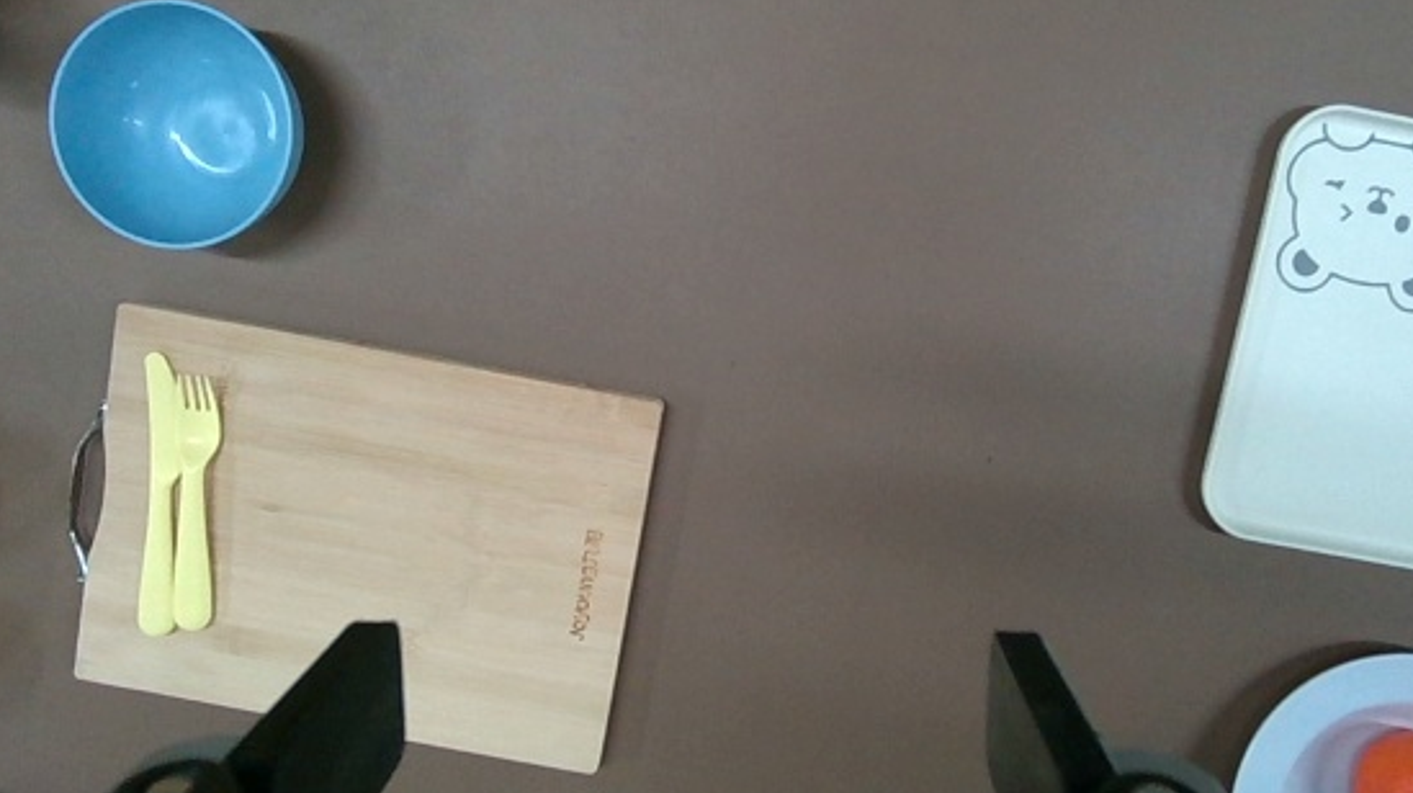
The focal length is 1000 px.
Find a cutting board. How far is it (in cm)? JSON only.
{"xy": [456, 503], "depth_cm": 60.0}
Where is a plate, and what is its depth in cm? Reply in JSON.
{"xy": [1293, 786], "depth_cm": 61.6}
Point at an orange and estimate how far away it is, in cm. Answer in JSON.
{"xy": [1411, 776], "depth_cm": 59.0}
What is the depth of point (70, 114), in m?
0.542
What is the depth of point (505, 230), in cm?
59.7
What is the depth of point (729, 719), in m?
0.625
